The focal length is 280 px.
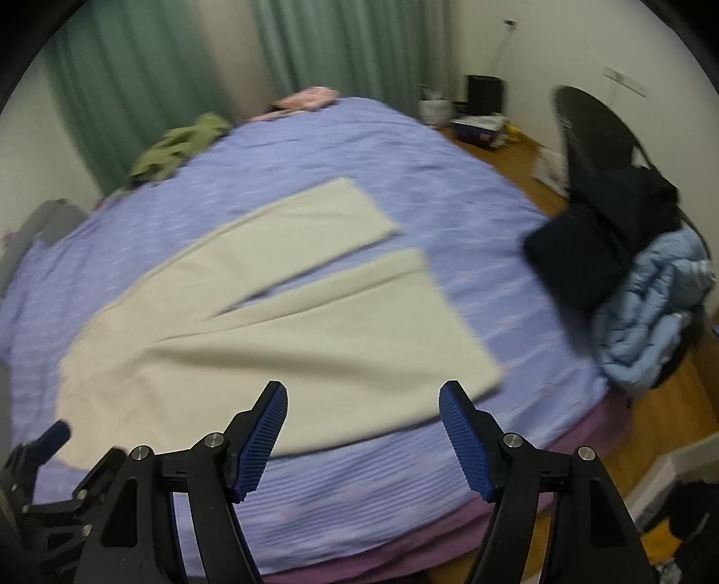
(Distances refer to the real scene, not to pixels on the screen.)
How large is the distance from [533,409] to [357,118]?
1053 mm

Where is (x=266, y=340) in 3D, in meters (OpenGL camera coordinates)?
(-0.131, -0.043, -0.353)

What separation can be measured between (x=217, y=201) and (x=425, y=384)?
0.65m

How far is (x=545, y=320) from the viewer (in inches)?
12.84

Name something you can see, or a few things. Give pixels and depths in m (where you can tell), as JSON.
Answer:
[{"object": "pants", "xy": [252, 342], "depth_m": 0.353}, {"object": "light blue jacket", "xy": [652, 315]}]

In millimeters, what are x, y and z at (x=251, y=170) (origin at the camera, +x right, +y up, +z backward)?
(-324, 397, -679)

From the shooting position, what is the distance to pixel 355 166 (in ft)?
2.00

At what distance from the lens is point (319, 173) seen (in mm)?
602

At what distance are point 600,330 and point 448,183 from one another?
0.42m

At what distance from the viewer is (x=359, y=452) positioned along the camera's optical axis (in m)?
0.27

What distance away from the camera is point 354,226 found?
0.47m

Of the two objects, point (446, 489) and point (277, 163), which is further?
point (277, 163)

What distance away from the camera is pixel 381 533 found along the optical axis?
230mm

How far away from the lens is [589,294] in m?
0.27

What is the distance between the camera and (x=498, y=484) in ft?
0.19

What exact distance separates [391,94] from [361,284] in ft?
7.46

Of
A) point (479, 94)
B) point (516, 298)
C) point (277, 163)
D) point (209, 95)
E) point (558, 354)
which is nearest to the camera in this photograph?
point (558, 354)

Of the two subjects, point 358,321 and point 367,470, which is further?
point 358,321
